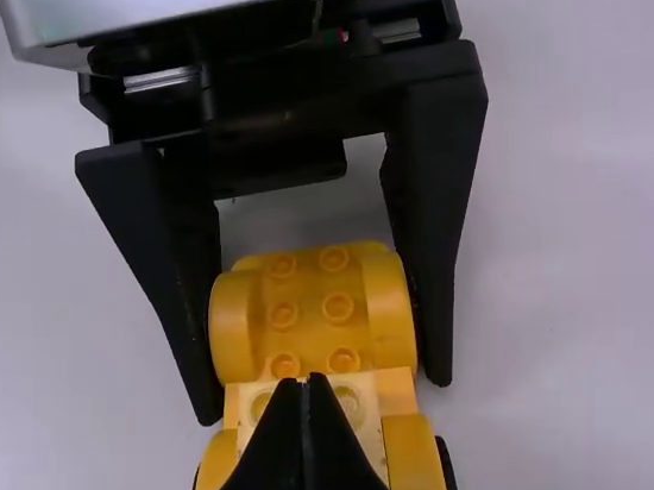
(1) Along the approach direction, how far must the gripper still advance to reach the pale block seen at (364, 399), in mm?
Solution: 7 millimeters.
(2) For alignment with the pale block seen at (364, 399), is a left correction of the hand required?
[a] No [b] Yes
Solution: [a]
